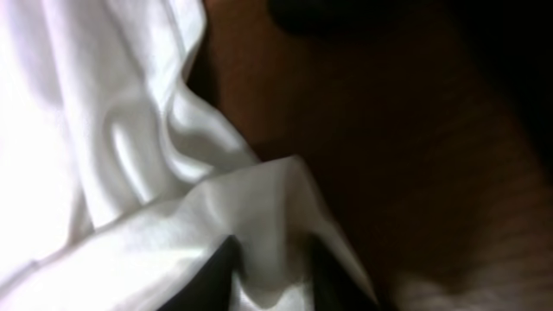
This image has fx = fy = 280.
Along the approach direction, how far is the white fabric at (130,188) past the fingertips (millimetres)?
24 mm from the fingertips.
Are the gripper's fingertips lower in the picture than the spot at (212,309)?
No.
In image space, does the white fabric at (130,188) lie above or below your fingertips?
The white fabric at (130,188) appears above the fingertips in the image.
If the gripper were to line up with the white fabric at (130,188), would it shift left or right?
Left.
